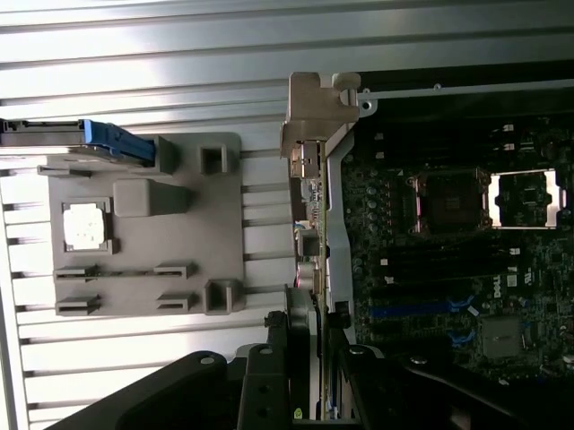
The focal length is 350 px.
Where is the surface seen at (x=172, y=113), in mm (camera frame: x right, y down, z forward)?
(-131, -122, 405)

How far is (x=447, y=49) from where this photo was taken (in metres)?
0.408

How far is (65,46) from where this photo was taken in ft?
1.310

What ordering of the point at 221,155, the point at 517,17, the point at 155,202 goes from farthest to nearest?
1. the point at 517,17
2. the point at 221,155
3. the point at 155,202

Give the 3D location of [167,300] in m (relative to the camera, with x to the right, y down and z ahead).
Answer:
(-0.130, 0.089, 0.387)

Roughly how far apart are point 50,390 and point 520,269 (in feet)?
1.887

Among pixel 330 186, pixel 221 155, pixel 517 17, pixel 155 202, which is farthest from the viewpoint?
pixel 517 17

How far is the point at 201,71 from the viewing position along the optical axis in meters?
0.403

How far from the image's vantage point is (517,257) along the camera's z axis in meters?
0.397

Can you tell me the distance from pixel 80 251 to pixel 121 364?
145mm

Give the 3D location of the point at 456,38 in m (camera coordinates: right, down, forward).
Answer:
(0.200, -0.211, 0.408)

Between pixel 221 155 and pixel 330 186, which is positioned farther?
pixel 221 155

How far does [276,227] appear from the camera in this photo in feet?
1.358

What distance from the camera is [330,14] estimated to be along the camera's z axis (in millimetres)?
404

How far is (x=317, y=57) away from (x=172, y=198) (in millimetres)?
230

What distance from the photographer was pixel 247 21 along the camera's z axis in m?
0.401

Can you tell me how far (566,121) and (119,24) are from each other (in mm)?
519

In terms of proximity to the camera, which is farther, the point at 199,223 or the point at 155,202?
the point at 199,223

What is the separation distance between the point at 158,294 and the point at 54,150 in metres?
0.207

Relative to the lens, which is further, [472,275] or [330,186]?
[472,275]

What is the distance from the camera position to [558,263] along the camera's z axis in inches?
15.96

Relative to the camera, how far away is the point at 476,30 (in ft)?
1.341

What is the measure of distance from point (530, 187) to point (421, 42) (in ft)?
0.686
